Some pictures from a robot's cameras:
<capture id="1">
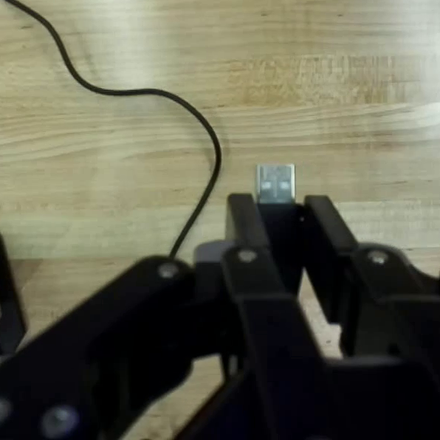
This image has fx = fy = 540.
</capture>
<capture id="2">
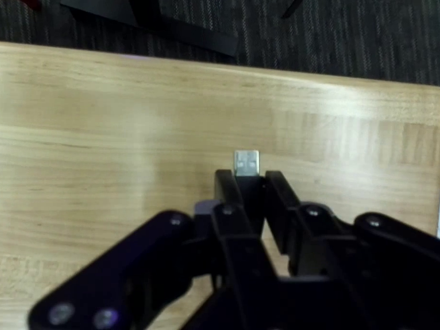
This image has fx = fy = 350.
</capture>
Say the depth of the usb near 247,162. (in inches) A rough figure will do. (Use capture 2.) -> 7 inches
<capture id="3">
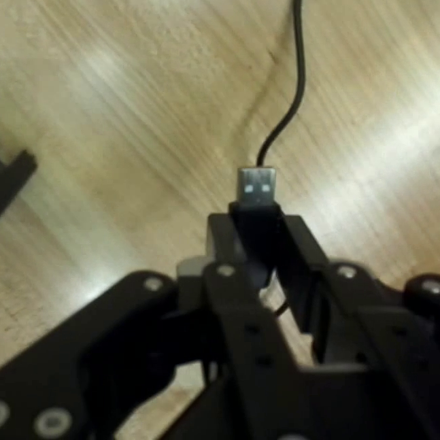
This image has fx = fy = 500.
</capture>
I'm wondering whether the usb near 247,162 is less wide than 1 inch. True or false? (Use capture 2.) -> true
